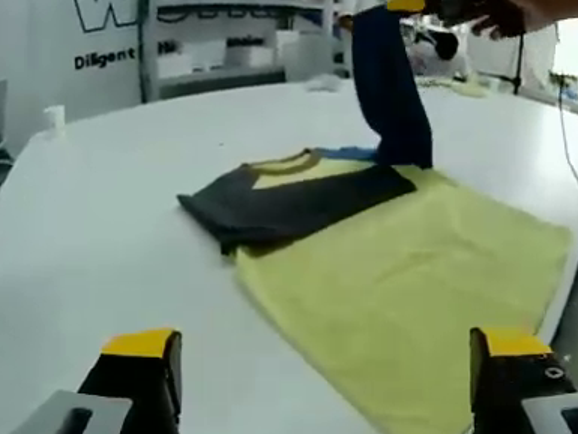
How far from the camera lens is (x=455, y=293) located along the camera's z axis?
0.828ft

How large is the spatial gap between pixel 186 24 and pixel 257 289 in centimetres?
280.6

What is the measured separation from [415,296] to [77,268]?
33.8 centimetres

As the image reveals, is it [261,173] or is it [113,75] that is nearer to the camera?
[261,173]

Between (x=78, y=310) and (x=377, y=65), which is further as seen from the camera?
(x=377, y=65)

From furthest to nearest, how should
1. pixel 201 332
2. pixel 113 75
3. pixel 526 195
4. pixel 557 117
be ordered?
pixel 113 75
pixel 557 117
pixel 526 195
pixel 201 332

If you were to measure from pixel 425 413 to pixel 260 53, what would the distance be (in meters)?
2.645

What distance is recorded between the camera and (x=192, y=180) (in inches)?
17.99

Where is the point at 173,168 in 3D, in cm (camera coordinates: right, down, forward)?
(-19.2, -7.5, 49.7)

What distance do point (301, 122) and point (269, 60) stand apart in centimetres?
200.7

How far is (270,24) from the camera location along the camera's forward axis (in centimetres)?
277.0

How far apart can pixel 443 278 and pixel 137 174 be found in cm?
46.4

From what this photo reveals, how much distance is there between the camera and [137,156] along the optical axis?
54.8 cm

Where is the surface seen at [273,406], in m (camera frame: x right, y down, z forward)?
(-0.014, 0.122, 0.180)

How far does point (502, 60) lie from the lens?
3641 millimetres

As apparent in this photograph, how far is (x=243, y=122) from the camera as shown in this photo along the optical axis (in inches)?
28.60

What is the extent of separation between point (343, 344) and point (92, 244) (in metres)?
0.294

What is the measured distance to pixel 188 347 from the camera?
219 millimetres

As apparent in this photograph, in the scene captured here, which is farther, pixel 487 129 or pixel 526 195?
pixel 487 129

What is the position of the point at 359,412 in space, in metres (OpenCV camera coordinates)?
(0.040, 0.126, 0.172)

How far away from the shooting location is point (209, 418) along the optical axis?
0.171 meters

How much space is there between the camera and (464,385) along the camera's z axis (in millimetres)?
176

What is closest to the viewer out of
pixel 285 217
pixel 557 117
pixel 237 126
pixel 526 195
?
pixel 285 217
